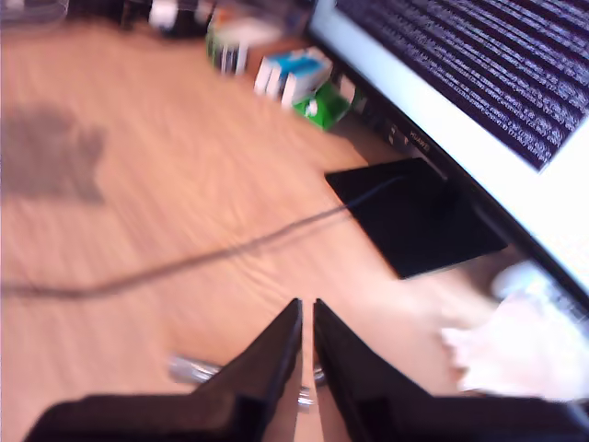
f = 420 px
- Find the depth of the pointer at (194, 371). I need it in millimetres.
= 333
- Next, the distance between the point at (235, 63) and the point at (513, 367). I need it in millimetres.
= 584
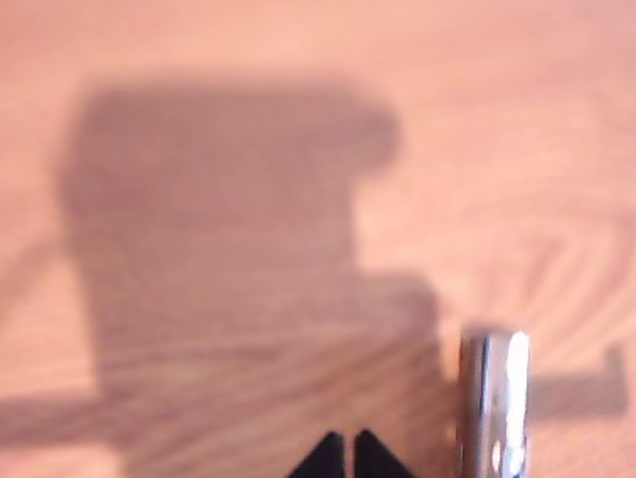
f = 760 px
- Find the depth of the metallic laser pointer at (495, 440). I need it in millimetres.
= 198
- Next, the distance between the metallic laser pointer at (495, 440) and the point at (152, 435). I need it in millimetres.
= 94
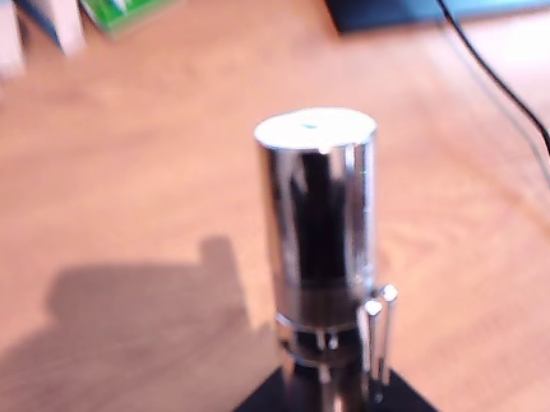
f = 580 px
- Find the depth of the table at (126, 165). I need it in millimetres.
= 345
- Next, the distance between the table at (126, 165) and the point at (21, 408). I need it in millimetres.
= 142
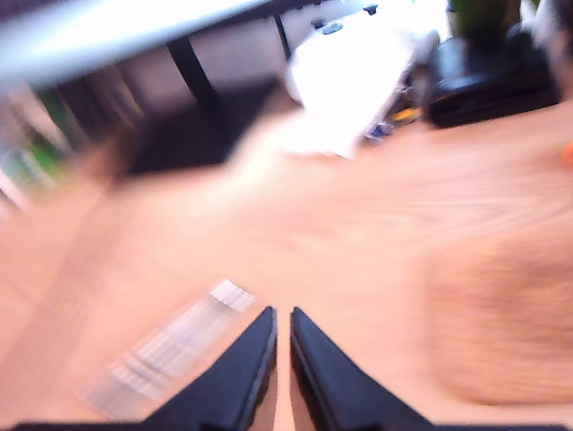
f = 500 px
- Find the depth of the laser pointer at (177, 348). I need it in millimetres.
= 324
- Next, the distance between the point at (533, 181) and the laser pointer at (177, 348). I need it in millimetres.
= 246
